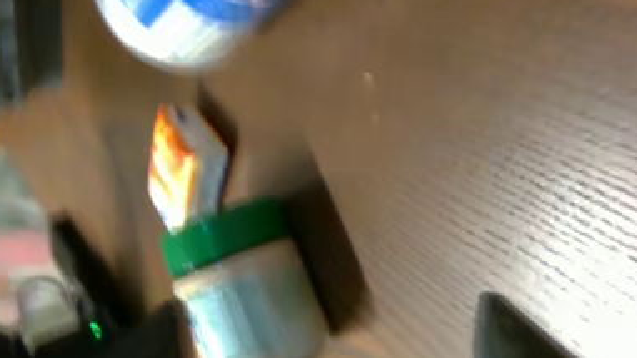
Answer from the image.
> I want to add a text label beside the jar at <234, 262> on its side away from the gripper. Should it go to the left or right of the jar at <234, 262>?
a: left
b: right
a
> Would you disagree or agree with calling it a mistake to say the jar at <234, 262> is right of the gripper from the camera's view?
a: agree
b: disagree
a
